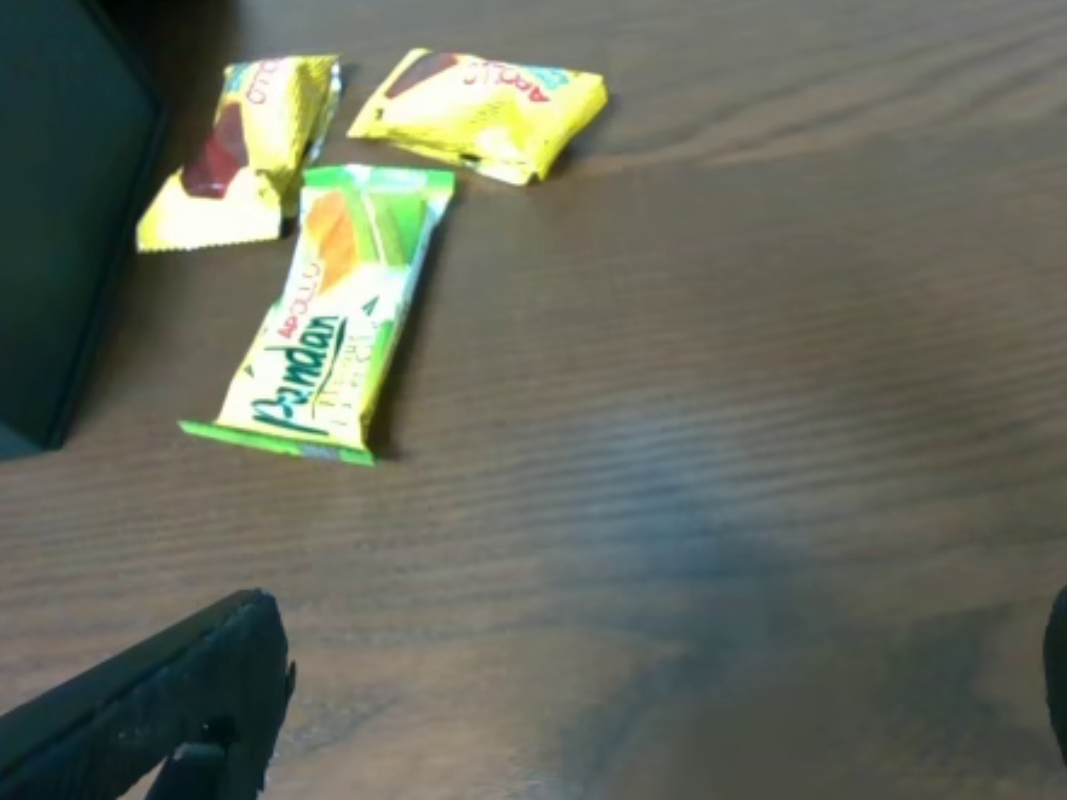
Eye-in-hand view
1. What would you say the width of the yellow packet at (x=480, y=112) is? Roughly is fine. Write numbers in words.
four centimetres
